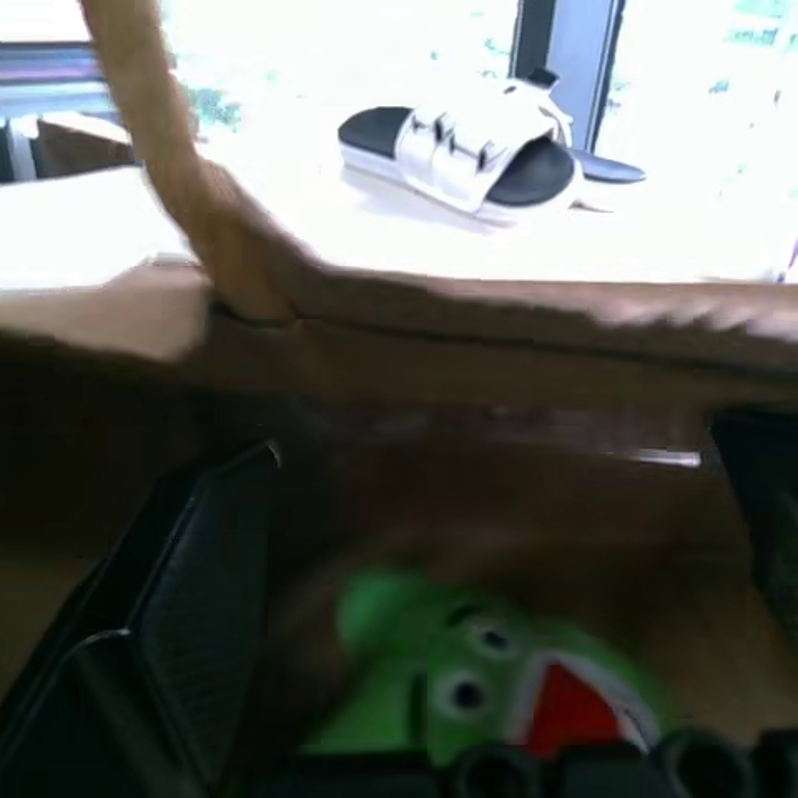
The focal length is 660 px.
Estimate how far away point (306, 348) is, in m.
0.075
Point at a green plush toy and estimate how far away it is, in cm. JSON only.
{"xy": [463, 672], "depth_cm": 12.8}
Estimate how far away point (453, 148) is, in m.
0.444
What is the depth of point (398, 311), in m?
0.069
